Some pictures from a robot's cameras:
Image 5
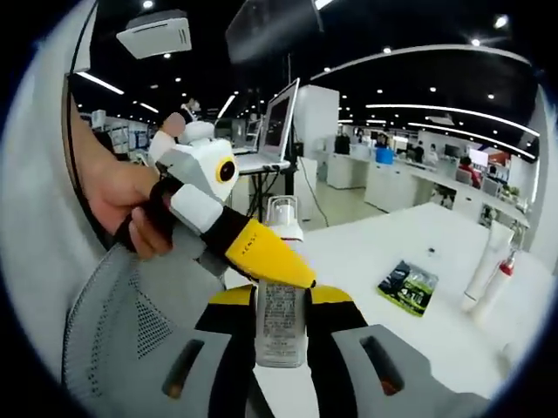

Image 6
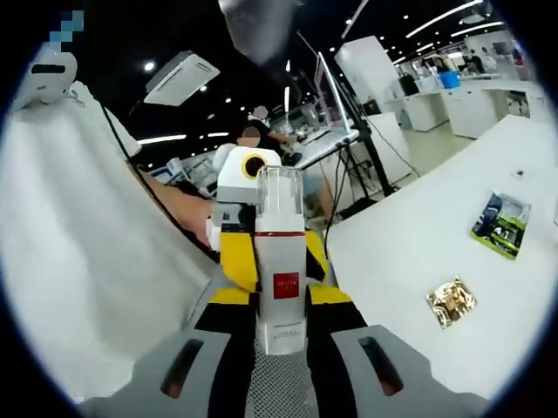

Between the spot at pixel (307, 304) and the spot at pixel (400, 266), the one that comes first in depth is the spot at pixel (307, 304).
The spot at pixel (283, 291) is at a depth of 0.09 meters.
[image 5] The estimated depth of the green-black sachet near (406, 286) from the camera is 0.29 meters.
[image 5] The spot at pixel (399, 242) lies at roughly 0.45 meters from the camera.
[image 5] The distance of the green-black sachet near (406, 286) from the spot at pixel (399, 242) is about 0.20 meters.
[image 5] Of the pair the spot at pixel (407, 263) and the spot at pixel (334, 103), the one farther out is the spot at pixel (334, 103).
